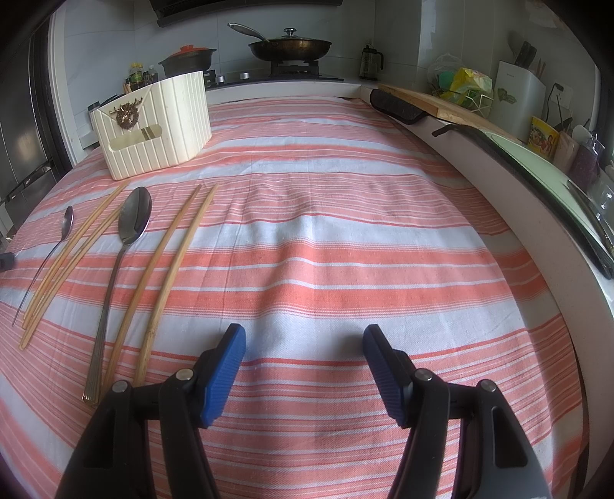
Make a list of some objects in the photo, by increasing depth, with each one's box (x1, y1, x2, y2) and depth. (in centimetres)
- wooden chopstick: [101, 185, 202, 394]; 13.7 cm
- metal spoon: [82, 187, 152, 405]; 17.4 cm
- white plastic basket: [92, 71, 211, 180]; 21.8 cm
- wooden cutting board: [378, 84, 521, 144]; 24.6 cm
- gas stove: [205, 61, 343, 89]; 65.3 cm

